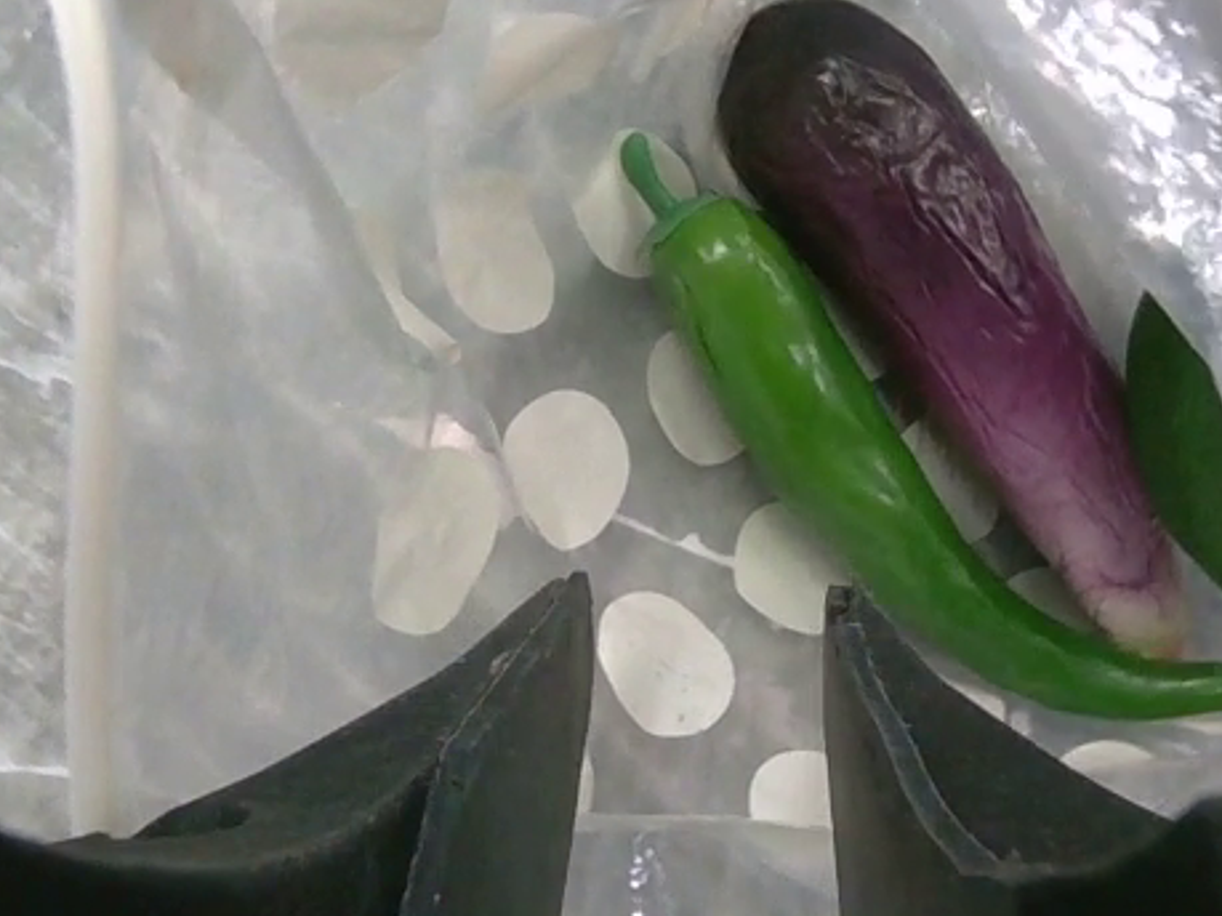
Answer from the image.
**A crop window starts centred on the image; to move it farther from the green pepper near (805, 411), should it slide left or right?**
Left.

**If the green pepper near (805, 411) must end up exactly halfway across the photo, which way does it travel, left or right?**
Left.

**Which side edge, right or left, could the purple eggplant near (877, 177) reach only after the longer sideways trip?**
Left.

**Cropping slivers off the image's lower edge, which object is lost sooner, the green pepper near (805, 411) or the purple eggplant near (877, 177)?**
The green pepper.

